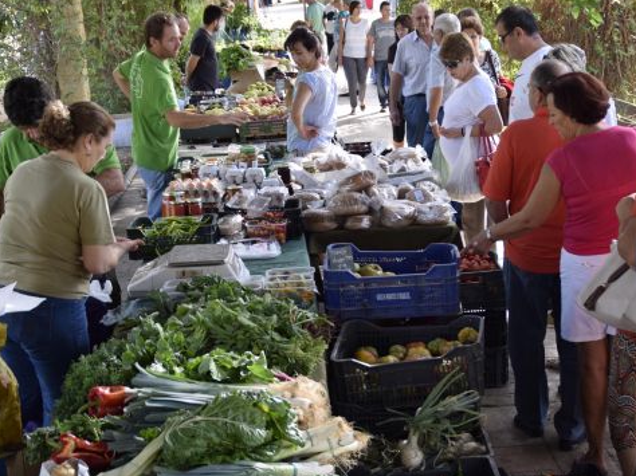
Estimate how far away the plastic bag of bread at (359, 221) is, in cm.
626.4
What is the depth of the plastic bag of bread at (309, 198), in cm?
656.6
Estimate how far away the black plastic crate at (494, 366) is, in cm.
605.7
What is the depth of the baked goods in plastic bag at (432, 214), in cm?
633.6
